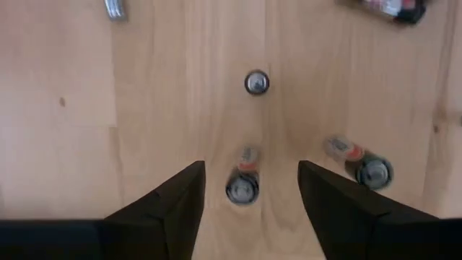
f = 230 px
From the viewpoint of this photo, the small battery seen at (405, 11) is 4.5 in away.
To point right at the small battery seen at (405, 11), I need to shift 3.0 in right and 2.9 in up.
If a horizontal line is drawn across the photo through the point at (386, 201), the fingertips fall above it.
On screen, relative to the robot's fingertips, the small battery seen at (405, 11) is higher.
